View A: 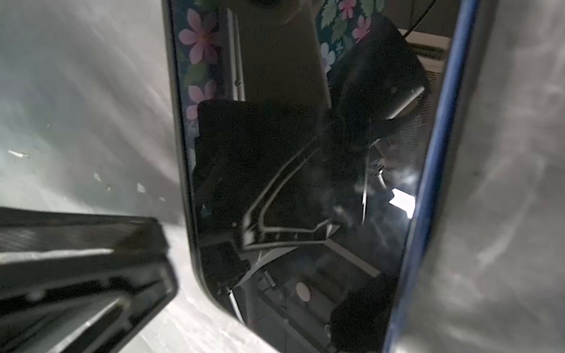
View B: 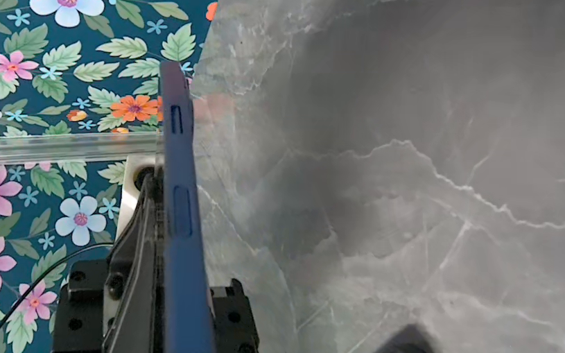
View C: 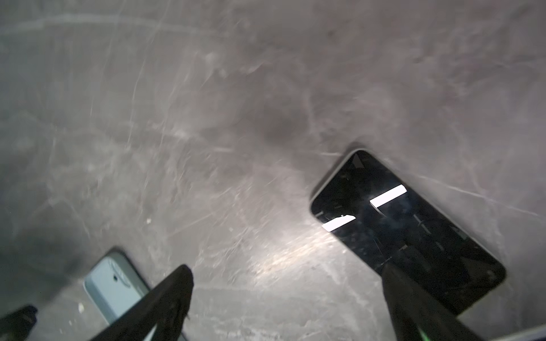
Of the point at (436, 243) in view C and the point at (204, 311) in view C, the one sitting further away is the point at (204, 311) in view C.
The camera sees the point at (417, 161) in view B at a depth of 26 cm.
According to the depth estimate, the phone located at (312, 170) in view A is 9 cm from the camera.
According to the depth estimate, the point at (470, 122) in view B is 23 cm from the camera.
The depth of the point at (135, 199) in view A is 15 cm.
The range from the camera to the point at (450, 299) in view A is 9 cm.
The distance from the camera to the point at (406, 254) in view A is 8 cm.
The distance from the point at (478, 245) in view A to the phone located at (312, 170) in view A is 4 cm.
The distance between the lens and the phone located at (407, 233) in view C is 16 cm.
